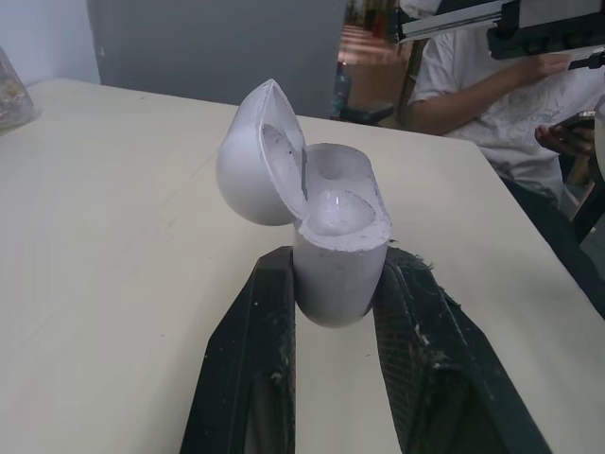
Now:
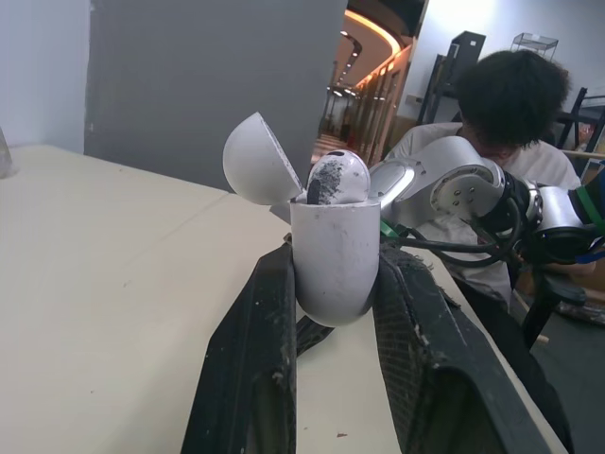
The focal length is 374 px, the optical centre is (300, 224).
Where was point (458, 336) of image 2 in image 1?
on the gripper
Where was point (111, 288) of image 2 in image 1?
[153, 222]
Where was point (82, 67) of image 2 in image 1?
out of view
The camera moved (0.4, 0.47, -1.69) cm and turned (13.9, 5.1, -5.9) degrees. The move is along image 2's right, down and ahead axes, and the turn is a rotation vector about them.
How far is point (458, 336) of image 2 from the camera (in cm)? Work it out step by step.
Same point in image 1: it moves with the camera, so can't triangulate
Depth by eye ≈ 6.2 cm
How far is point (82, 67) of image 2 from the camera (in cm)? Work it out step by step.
Same point in image 1: out of view, so can't triangulate
Depth by eye ≈ 79.5 cm
